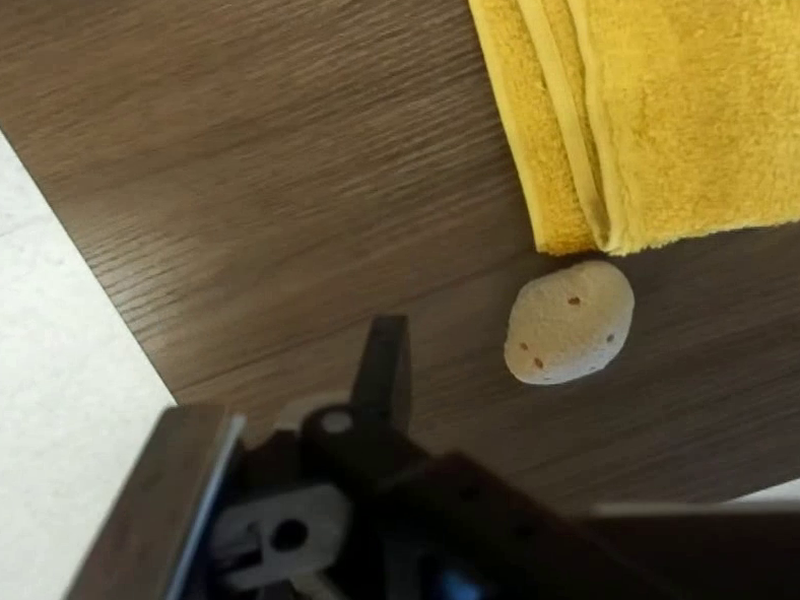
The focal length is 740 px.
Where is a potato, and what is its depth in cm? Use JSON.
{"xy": [569, 324], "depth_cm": 28.8}
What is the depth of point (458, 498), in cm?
8.8
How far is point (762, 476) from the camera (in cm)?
33.2
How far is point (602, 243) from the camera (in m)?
0.278
